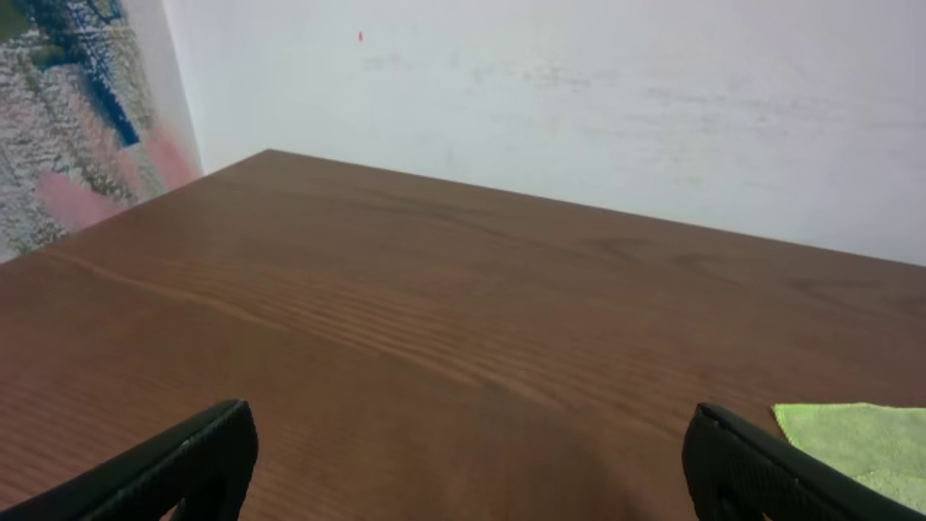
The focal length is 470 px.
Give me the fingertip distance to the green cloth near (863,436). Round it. Approx. 35 cm.
